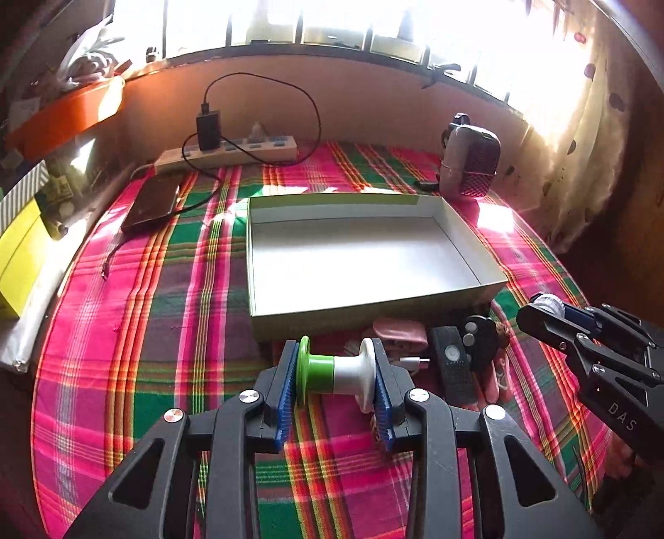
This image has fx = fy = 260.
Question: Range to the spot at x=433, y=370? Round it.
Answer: I'd estimate 17 centimetres.

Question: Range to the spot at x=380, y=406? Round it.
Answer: I'd estimate 8 centimetres.

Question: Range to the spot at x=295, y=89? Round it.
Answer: I'd estimate 40 centimetres.

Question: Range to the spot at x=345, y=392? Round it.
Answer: I'd estimate 10 centimetres.

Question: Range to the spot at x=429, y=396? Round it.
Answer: I'd estimate 8 centimetres.

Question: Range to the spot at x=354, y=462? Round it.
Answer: I'd estimate 13 centimetres.

